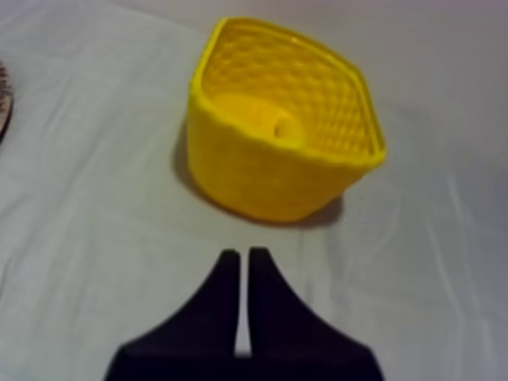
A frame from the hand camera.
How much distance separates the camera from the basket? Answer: about 12.3 inches
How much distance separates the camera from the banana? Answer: about 18.4 inches
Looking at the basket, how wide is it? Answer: about 6.3 inches
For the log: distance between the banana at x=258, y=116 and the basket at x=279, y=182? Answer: about 6.9 inches
